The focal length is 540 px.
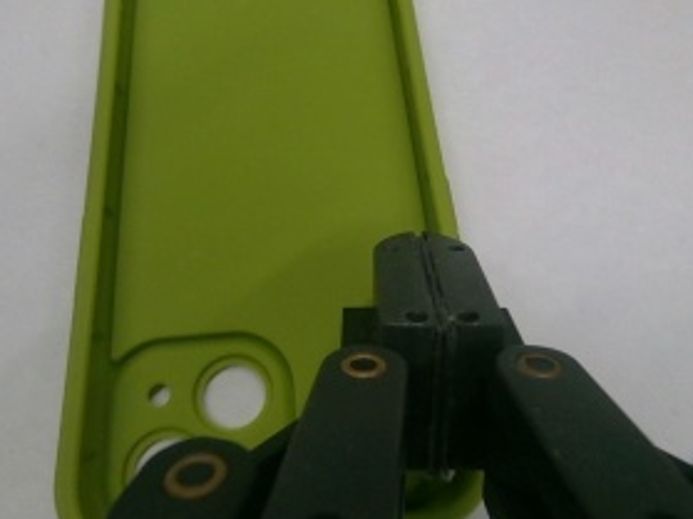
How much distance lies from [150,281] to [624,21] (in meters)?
0.149

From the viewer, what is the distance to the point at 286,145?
127 millimetres

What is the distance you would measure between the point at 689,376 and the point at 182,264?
115 millimetres

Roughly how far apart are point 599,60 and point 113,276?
0.454ft

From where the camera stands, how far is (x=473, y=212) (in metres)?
0.128

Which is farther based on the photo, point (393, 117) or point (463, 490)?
point (393, 117)

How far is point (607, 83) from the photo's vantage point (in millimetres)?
145

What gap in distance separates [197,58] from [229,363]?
83 millimetres

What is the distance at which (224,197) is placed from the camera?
12.0cm

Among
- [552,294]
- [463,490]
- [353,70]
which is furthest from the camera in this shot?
[353,70]

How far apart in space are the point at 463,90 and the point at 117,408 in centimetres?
11.2

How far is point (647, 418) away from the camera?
0.113m

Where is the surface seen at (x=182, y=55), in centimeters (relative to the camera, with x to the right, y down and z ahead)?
(-4.3, -5.4, 14.2)

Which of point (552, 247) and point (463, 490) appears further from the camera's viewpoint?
point (552, 247)

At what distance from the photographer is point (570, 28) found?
0.151 metres

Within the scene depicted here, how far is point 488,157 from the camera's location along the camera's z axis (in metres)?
0.134

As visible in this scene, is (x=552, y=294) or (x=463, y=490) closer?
(x=463, y=490)

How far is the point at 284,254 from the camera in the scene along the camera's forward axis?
4.49 inches

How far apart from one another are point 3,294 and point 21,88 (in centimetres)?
5.5

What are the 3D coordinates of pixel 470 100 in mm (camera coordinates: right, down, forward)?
(33, -42, 140)

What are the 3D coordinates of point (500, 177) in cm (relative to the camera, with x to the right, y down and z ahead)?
(3.8, -2.0, 13.2)

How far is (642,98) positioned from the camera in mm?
143

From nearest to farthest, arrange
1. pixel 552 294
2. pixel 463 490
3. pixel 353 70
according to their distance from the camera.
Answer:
pixel 463 490
pixel 552 294
pixel 353 70
